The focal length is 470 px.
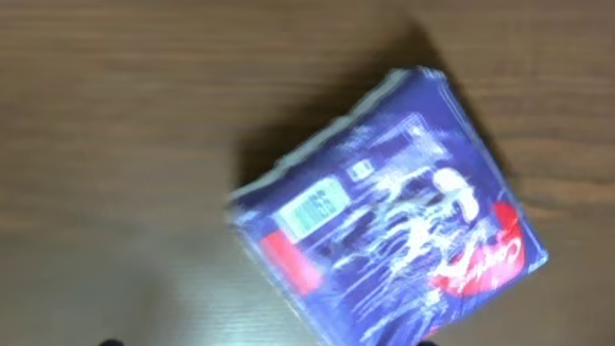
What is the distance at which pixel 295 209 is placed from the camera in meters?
0.248

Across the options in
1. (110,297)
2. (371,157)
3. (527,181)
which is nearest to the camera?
(371,157)

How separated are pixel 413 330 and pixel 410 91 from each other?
13.2cm

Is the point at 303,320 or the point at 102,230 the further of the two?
the point at 303,320

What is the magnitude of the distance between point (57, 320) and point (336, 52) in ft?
0.832

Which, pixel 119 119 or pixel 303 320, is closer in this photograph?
pixel 119 119

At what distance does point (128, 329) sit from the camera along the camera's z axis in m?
0.303

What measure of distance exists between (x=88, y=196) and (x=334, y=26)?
0.187 m

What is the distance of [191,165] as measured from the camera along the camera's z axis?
0.294 meters

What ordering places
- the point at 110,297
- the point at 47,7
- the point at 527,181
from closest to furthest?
1. the point at 47,7
2. the point at 110,297
3. the point at 527,181

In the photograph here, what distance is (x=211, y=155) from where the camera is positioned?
0.294 meters

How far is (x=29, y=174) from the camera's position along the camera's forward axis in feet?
0.925

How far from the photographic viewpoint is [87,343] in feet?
0.989

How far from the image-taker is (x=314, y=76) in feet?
0.970

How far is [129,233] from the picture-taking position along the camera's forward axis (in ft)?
0.966

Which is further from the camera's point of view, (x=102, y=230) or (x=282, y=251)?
(x=102, y=230)

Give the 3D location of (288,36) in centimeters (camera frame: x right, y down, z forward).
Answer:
(-1.2, -8.2, 29.1)

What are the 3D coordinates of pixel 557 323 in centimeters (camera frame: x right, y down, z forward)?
(17.4, 10.5, 33.7)

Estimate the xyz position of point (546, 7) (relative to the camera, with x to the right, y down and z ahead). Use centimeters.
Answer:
(14.5, -10.1, 30.7)

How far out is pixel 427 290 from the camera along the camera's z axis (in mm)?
261

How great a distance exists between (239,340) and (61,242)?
0.136m

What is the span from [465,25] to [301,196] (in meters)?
0.153

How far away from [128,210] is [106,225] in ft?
0.057
